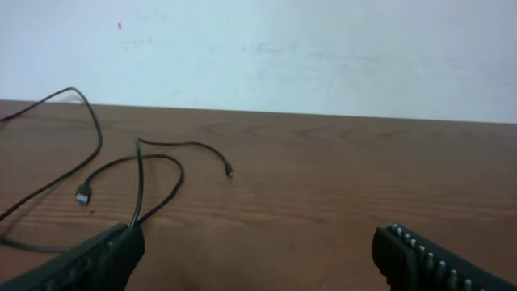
What's the forward offset of the plug at (83, 195) from the fingertips along the tool axis? No need to be exact.
=> In the pointing direction, the distance still to close between the jaws and the plug at (83, 195) is 194 mm.
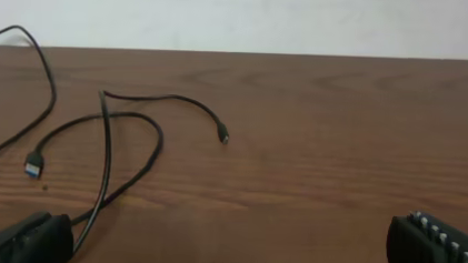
What's the forward offset of the light-tipped plug at (33, 161) from the fingertips along the tool axis? No need to be exact.
=> In the pointing direction, the distance still to close between the jaws and the light-tipped plug at (33, 161) is 215 mm.
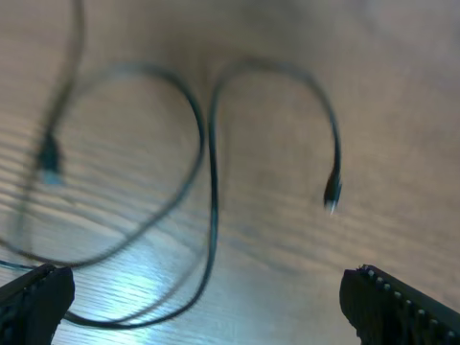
What's the forward offset of the plug at (333, 185) from the fingertips along the tool axis? No need to be exact.
=> In the pointing direction, the distance still to close between the jaws and the plug at (333, 185) is 174 mm.
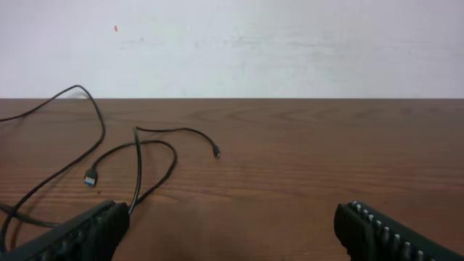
What's the forward offset of the plug at (90, 178) from the fingertips along the tool axis? No need to be exact.
=> In the pointing direction, the distance still to close between the jaws and the plug at (90, 178) is 199 mm.
